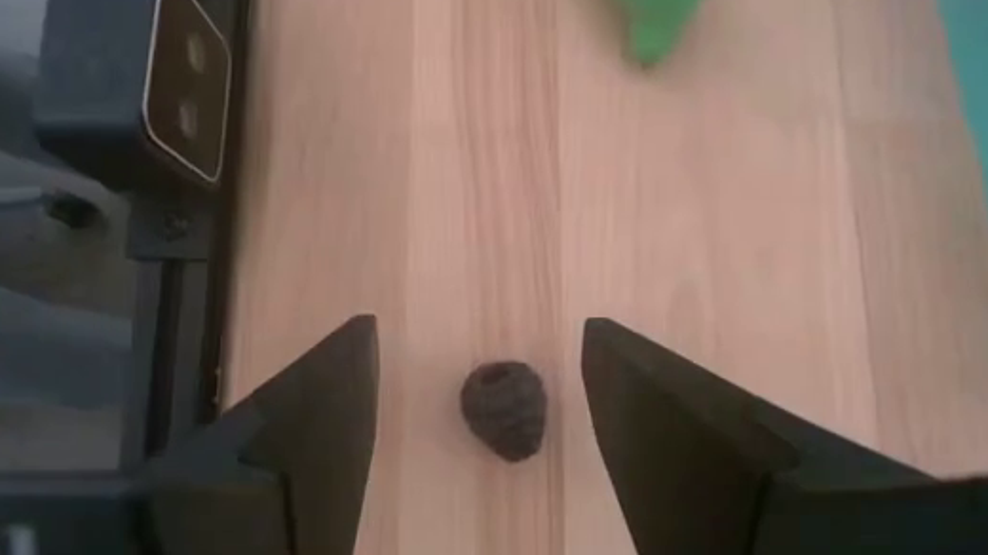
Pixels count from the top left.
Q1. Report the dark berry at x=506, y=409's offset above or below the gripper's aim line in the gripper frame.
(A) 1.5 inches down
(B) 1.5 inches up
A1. (A) 1.5 inches down

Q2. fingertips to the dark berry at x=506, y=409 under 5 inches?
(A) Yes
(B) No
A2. (A) Yes

